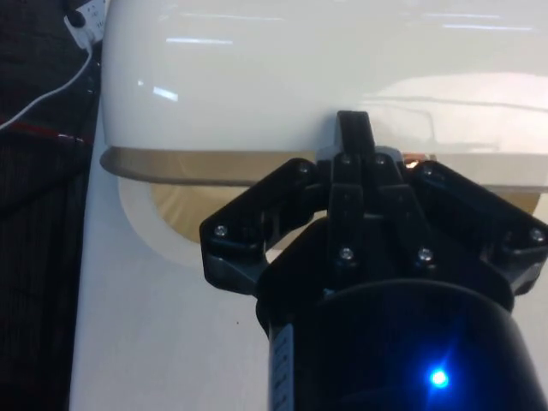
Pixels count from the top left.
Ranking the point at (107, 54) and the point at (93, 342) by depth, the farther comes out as the point at (93, 342).
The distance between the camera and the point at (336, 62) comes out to 25.9cm.
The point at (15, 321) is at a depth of 140.2cm.
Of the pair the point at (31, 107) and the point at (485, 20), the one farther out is the point at (31, 107).
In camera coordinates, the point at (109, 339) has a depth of 61.2cm.
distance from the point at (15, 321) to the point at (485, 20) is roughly 144.7cm
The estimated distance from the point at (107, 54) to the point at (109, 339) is 42.1cm.
